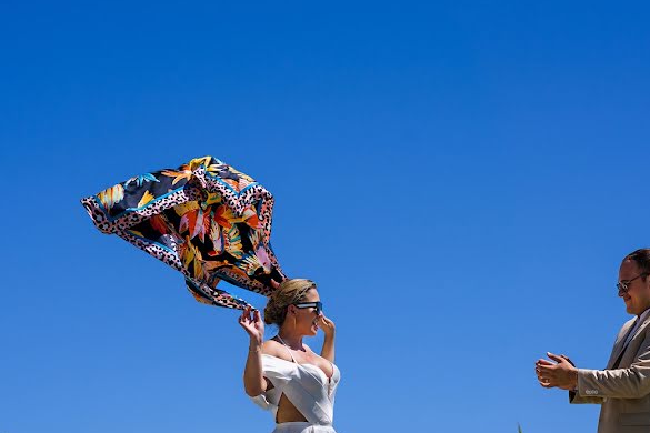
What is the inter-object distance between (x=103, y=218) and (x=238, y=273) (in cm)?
87

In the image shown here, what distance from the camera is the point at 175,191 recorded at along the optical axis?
651 centimetres

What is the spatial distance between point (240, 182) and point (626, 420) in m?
2.72

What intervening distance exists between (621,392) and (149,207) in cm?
291

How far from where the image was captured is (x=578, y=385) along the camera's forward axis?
586cm

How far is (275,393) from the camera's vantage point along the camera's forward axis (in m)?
5.93

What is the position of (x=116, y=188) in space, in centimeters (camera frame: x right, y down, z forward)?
(-125, -17, 638)

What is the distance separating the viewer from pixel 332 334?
638 centimetres

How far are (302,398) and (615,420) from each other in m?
1.72

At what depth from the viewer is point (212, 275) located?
6460mm

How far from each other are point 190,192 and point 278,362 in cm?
131

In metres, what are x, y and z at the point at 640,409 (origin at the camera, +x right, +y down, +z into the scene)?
(1.71, 1.05, 5.77)

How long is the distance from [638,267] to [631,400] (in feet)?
2.54

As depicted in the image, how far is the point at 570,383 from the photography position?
5.91 metres

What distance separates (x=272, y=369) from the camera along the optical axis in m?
5.84

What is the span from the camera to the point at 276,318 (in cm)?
619

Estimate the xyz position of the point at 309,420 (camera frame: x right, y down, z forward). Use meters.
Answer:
(-0.09, 1.14, 5.93)

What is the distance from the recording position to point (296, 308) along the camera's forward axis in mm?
6165
